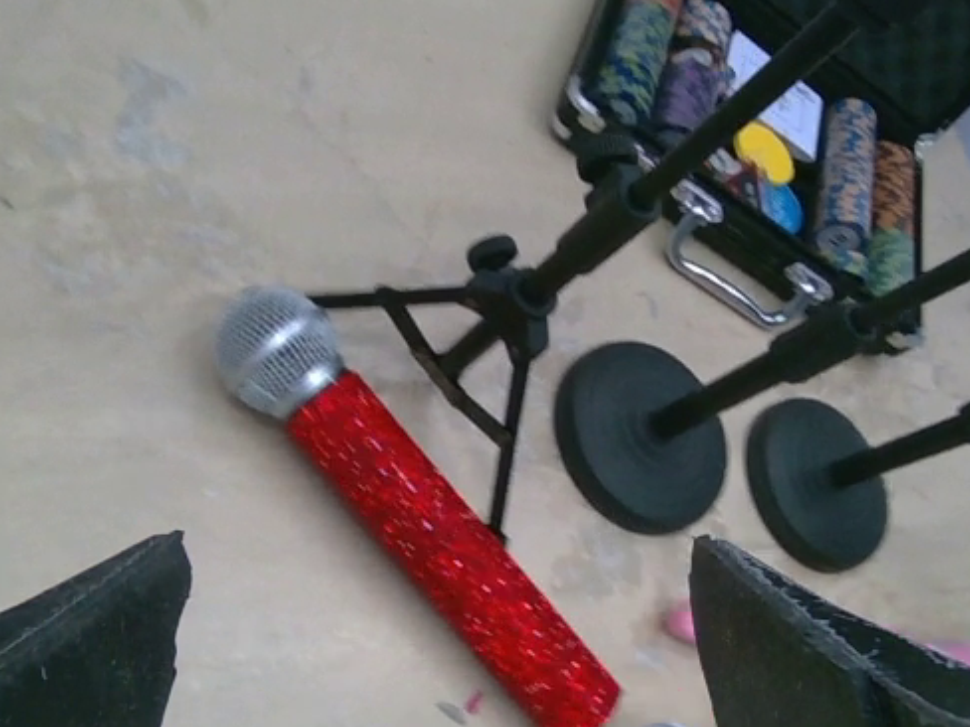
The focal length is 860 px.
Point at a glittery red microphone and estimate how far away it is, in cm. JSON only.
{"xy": [287, 376], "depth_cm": 33.7}
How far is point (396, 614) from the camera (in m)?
0.370
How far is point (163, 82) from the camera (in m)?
0.409
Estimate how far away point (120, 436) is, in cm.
34.0
